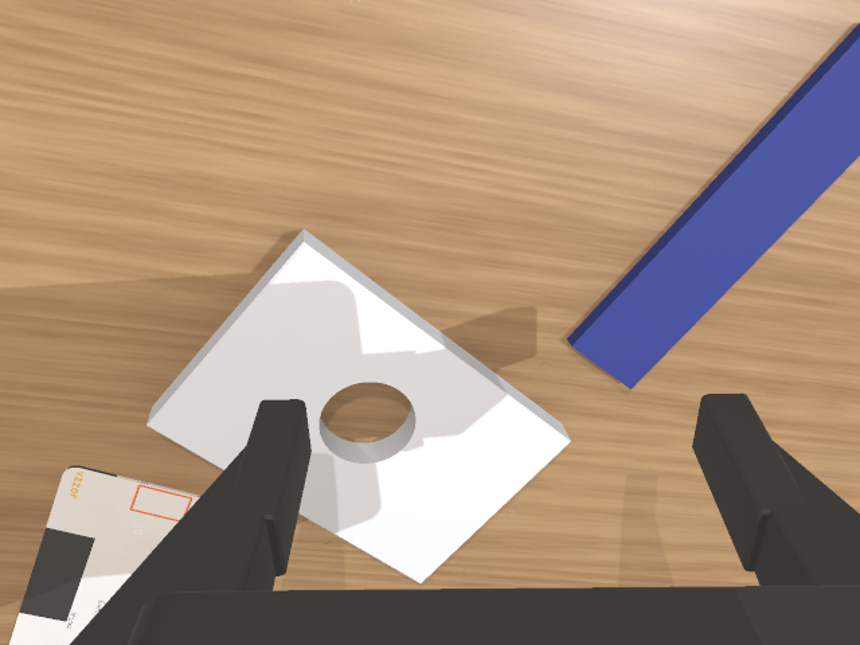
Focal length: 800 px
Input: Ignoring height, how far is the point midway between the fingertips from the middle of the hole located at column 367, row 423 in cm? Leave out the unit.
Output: 3
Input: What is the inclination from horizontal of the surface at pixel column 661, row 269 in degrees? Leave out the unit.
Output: 0
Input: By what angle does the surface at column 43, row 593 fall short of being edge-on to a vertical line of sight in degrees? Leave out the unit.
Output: 90
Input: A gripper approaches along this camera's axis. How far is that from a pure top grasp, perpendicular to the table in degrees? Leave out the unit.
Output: 27
